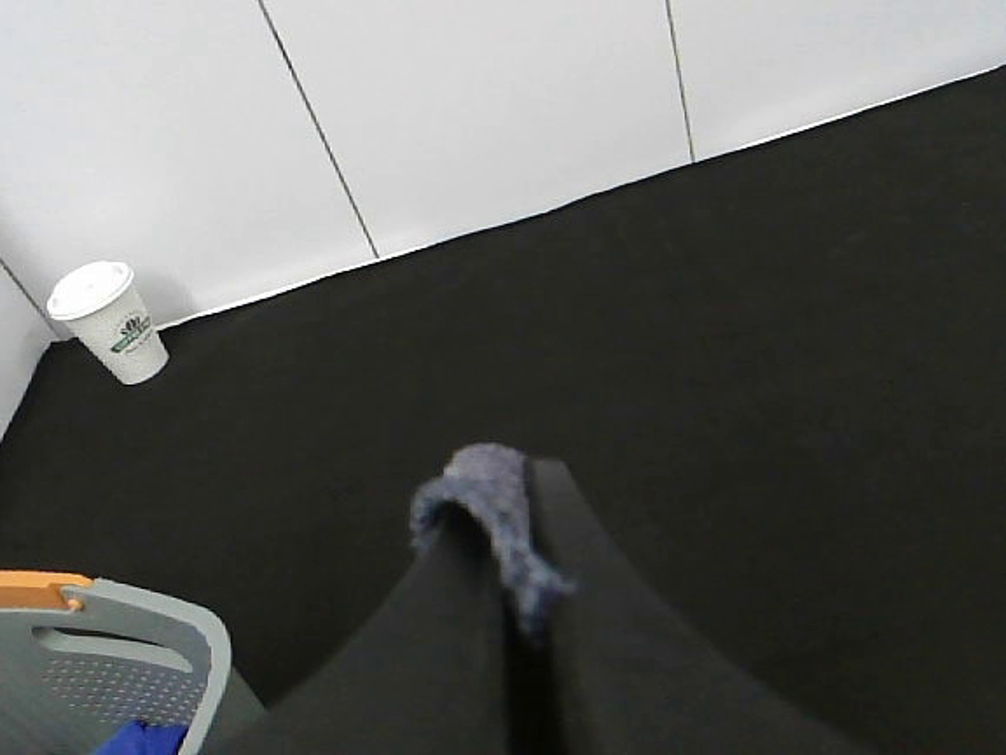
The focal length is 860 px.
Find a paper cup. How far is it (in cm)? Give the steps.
Pixel: (98, 301)
Opposite edges: (70, 274), (165, 361)
Apparent span = sqrt((165 - 70)**2 + (361 - 274)**2) = 129 px
True span ~ 13.6 cm
Depth = focal length * true span / apparent span = 860 * 13.6 / 129 = 90.7 cm
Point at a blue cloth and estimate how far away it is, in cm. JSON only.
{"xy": [482, 479], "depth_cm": 10.8}
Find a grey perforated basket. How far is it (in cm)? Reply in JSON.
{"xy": [51, 680], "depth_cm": 55.1}
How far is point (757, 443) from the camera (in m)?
0.667
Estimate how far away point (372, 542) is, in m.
0.693
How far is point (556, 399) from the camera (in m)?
0.766
